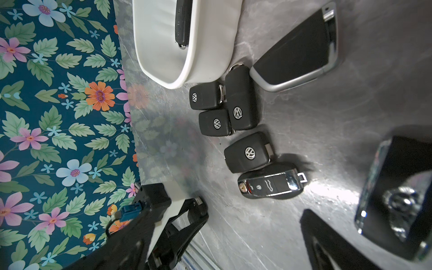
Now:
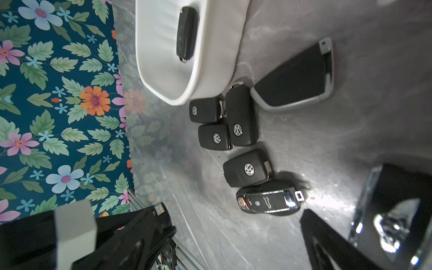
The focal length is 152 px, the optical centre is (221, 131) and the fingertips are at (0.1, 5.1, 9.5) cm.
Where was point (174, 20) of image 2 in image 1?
[172, 5]
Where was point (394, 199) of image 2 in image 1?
[405, 173]
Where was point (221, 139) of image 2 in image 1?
[221, 124]
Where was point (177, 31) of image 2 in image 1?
[175, 16]
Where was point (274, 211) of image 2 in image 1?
[276, 194]
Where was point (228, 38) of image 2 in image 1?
[225, 15]
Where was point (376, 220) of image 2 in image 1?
[384, 196]
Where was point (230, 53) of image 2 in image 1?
[228, 33]
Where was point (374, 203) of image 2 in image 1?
[382, 179]
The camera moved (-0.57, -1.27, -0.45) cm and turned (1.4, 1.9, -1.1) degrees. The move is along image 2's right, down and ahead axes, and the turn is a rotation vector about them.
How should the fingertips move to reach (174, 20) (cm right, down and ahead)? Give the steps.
In image 1: (172, 5)
Lens distortion: small
Without the rotation = (172, 5) rotated by (-1.4, -1.9, 1.1) degrees = (170, 9)
Disparity in y = 9 - 20 = -11 px
Pixels from centre = 9 - 131 = -122 px
Depth = (focal length × move down - pixels from centre × move ahead) / disparity = (152 × (-1.27) - (-122) × (-0.45)) / (-11) = (-193.04 - 54.9) / (-11) = -247.94 / (-11) = 22.5 cm
Right of the camera ≈ -7.1 cm
Down from the camera ≈ -15.4 cm
Offset = (right, down, depth) - fingertips = (-7.1, -15.4, 22.5) - (0.1, 5.1, 9.5) = (-7.2, -20.5, 13.0) cm
Between the fingers? no
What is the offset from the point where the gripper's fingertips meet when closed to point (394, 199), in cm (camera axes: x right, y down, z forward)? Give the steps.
In image 1: (405, 173)
Lens distortion: small
Without the rotation = (405, 173) rotated by (-1.4, -1.9, 1.1) degrees = (393, 179)
Disparity in y = 179 - 199 = -20 px
Pixels from centre = 179 - 131 = 48 px
Depth = (focal length × move down - pixels from centre × move ahead) / disparity = (152 × (-1.27) - 48 × (-0.45)) / (-20) = (-193.04 - (-21.6)) / (-20) = -171.44 / (-20) = 8.6 cm
Right of the camera ≈ 9.9 cm
Down from the camera ≈ 3.6 cm
Offset = (right, down, depth) - fingertips = (9.9, 3.6, 8.6) - (0.1, 5.1, 9.5) = (9.8, -1.5, -0.9) cm
Between the fingers? no
